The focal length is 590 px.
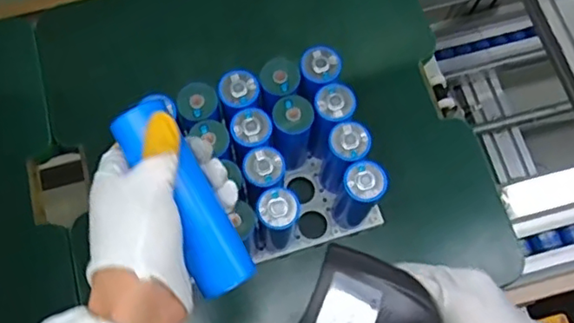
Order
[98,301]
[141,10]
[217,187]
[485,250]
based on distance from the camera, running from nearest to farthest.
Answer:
[98,301]
[217,187]
[485,250]
[141,10]

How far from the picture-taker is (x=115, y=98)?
682 millimetres

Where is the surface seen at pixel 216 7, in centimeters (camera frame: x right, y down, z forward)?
(-8.1, -17.7, 67.3)

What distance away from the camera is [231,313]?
81.0 cm

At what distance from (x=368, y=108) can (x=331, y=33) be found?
0.100 metres

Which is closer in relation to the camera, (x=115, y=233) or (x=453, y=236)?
(x=115, y=233)

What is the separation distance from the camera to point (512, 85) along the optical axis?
1.030 meters

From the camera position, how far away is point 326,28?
2.286ft

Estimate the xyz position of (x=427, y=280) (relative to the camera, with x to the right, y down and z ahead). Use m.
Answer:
(0.088, 0.075, 0.375)

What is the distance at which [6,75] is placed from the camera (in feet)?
2.266

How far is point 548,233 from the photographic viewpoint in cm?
66.0

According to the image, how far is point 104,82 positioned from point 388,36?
341 millimetres

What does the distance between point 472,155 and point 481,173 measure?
0.021 m

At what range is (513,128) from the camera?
103.1cm

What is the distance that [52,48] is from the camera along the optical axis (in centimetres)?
70.1

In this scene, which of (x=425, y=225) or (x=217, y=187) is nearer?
(x=217, y=187)

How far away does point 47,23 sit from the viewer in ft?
2.327

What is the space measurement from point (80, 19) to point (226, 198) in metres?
0.437

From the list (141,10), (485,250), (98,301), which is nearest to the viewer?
(98,301)

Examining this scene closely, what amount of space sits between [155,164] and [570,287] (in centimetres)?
48.8

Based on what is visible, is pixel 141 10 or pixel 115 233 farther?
pixel 141 10

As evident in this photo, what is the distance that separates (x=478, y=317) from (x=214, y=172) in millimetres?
184

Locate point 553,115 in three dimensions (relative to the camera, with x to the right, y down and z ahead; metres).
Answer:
(0.433, -0.076, 0.983)
